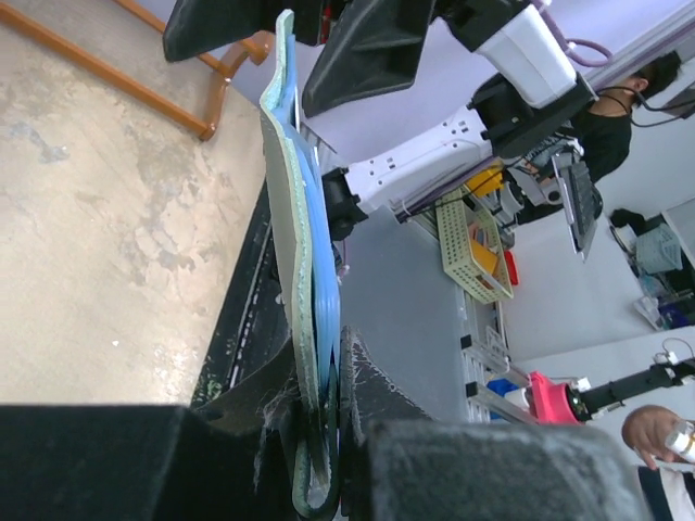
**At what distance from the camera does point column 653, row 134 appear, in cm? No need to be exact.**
269 cm

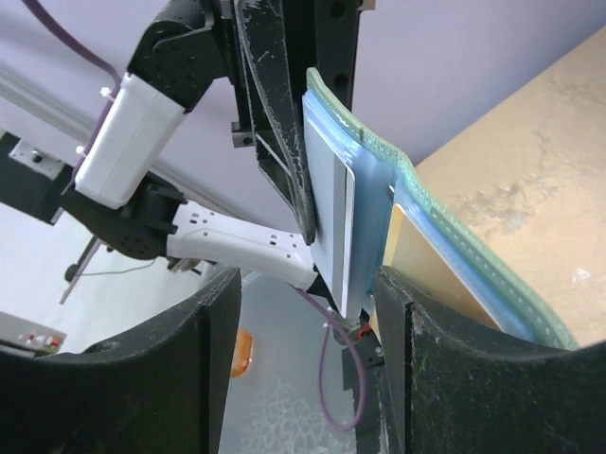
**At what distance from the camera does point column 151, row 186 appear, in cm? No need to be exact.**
45 cm

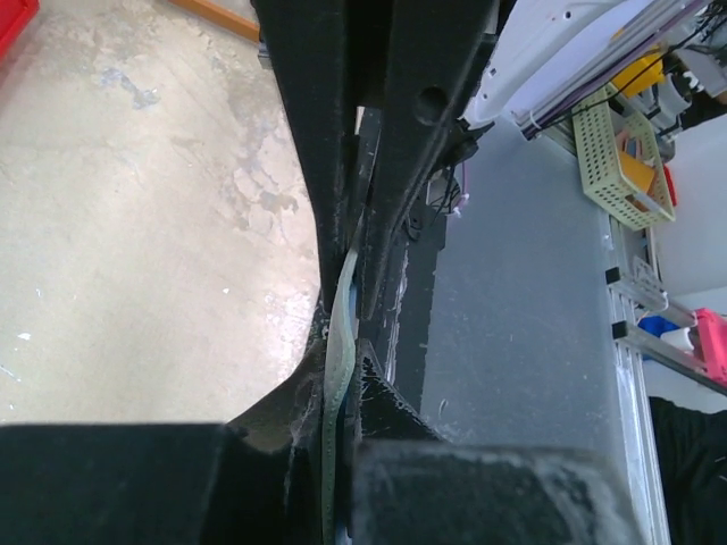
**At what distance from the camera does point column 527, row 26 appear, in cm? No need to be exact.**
42 cm

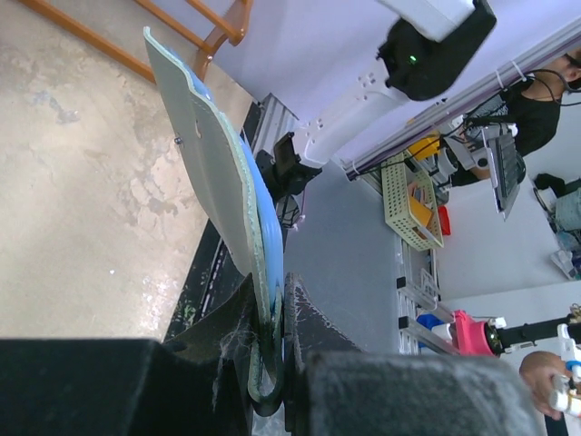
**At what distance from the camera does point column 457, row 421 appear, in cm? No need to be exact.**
3 cm

